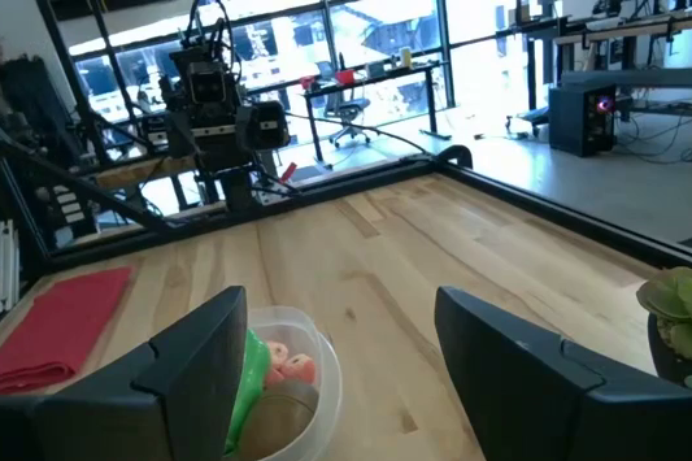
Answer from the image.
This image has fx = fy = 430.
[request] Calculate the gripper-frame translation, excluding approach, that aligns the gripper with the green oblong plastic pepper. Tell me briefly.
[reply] 0.050 m to the left and 0.132 m down, roughly.
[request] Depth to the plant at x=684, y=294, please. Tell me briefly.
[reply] 0.235 m.
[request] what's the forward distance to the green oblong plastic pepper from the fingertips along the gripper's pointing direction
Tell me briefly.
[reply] Still 0.157 m.
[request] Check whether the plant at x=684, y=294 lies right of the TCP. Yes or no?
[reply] Yes
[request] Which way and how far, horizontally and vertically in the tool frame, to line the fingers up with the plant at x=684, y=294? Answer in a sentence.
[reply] The gripper should go 0.198 m to the right and 0.060 m down.
